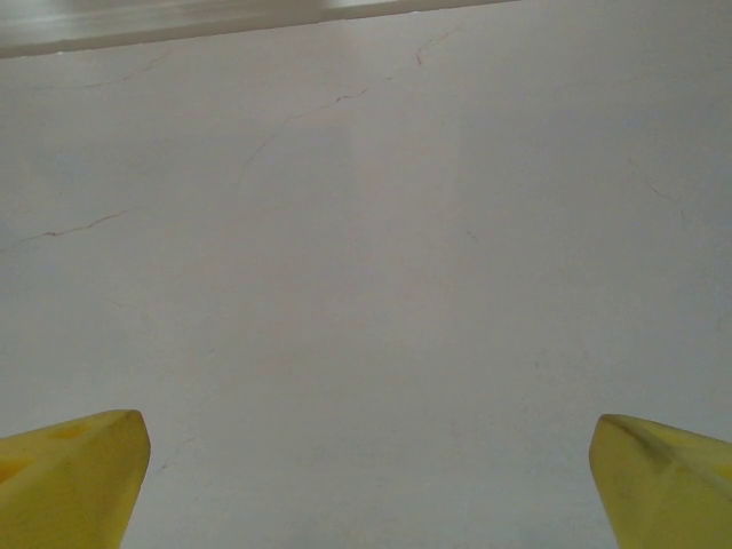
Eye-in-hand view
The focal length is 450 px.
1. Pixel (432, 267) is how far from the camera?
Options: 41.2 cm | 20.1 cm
20.1 cm
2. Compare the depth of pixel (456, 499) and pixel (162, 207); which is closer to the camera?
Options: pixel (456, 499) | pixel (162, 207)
pixel (456, 499)
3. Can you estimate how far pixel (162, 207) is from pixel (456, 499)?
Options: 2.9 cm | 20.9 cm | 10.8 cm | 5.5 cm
20.9 cm
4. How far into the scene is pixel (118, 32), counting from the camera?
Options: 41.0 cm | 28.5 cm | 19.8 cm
41.0 cm
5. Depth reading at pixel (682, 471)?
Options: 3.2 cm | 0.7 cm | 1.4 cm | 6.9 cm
6.9 cm
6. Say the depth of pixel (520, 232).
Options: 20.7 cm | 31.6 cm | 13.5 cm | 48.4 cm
20.7 cm
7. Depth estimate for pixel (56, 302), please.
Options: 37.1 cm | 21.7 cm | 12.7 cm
21.7 cm
